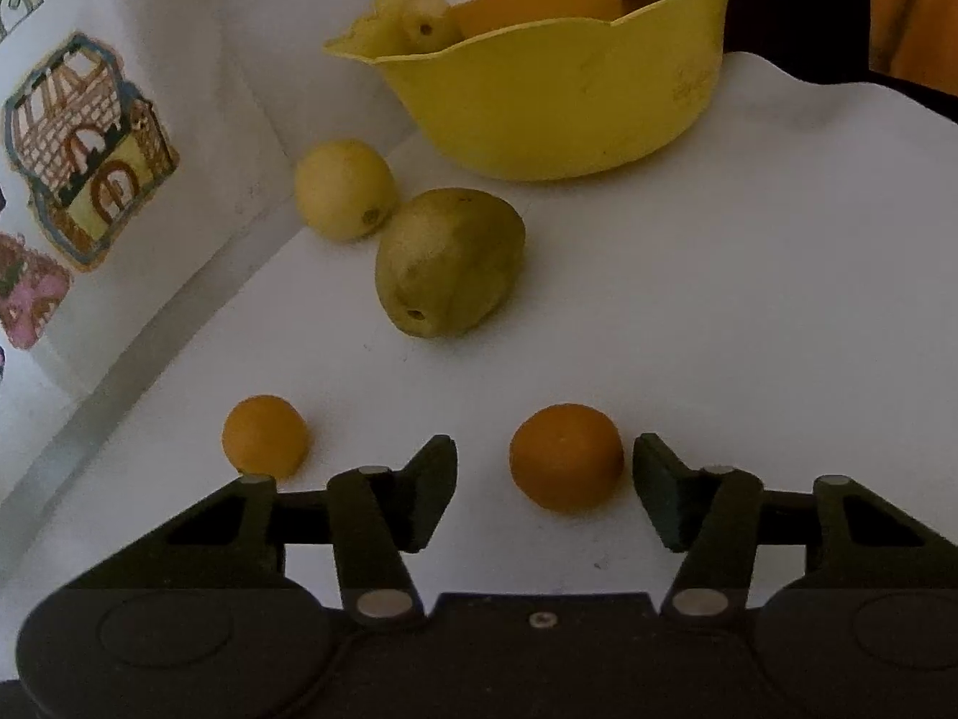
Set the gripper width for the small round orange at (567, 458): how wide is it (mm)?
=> 33 mm, roughly.
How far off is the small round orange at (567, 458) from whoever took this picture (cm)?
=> 14.8 cm or so.
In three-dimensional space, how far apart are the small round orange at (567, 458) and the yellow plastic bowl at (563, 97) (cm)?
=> Looks like 13.9 cm.
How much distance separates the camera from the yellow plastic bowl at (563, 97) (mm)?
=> Looks like 202 mm.
